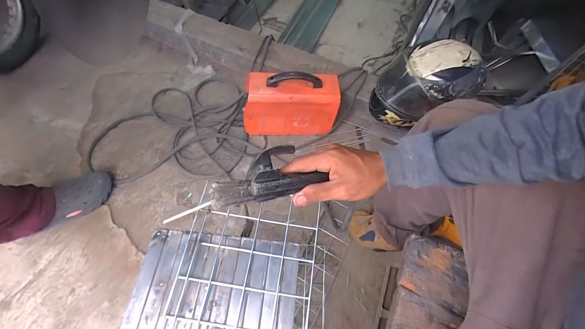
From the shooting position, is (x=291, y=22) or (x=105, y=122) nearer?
(x=105, y=122)

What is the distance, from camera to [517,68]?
1.288 meters

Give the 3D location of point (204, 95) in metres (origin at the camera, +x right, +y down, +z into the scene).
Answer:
(-0.363, -0.285, 1.068)

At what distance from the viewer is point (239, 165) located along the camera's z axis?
0.935 meters

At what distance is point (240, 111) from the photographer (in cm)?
105.7

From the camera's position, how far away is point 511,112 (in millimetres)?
314

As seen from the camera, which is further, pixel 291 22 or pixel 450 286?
pixel 291 22

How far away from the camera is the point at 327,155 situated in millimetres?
323

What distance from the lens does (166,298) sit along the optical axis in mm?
402

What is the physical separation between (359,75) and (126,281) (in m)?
1.056

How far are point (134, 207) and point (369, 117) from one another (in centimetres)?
93.9

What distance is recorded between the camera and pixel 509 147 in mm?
299

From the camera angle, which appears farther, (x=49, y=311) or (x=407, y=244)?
(x=49, y=311)

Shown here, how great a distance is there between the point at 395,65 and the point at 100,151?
1.105m

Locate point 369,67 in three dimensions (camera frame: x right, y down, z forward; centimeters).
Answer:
(48.4, -60.7, 161.0)

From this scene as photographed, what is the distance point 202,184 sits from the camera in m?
0.915

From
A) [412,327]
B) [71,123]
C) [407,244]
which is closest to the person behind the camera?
[412,327]

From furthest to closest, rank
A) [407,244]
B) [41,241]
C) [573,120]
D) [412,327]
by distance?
[41,241] → [407,244] → [412,327] → [573,120]

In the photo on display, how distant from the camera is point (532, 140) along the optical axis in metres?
0.294

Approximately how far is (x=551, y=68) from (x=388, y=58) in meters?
0.785

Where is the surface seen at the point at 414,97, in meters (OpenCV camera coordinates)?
(0.411, -0.226, 0.868)

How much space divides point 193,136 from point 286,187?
75.1 cm

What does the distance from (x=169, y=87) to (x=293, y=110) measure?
57.9 centimetres
